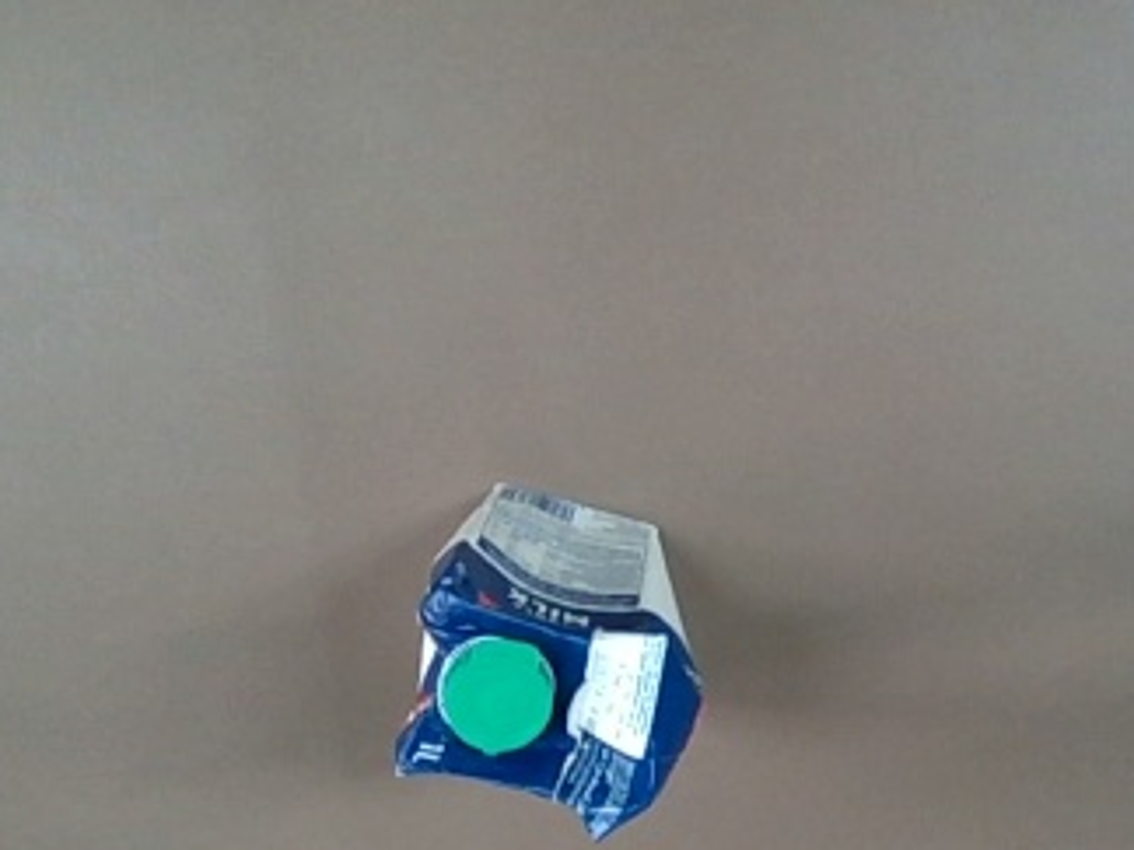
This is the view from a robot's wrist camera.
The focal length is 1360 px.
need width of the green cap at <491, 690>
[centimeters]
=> Maybe 3.3 cm.
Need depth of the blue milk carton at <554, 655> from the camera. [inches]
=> Roughly 15.3 in from the viewpoint.
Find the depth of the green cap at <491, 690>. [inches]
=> I'd estimate 15.3 in.
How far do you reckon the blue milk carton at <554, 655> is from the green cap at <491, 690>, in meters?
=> My estimate is 0.021 m.
